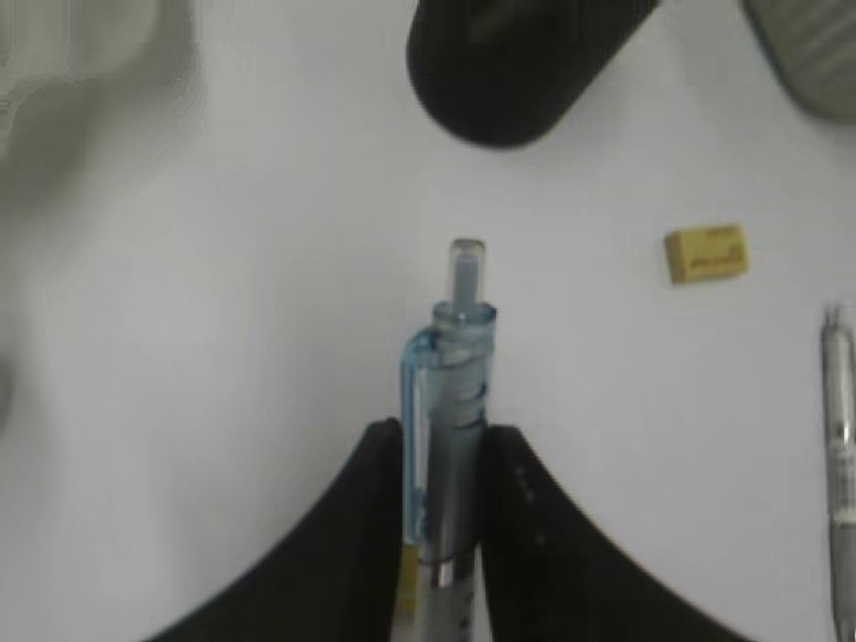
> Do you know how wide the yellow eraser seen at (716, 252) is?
0.9 inches
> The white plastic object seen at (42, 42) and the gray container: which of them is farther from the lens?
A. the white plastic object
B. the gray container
B
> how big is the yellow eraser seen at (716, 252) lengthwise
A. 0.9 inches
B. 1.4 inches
B
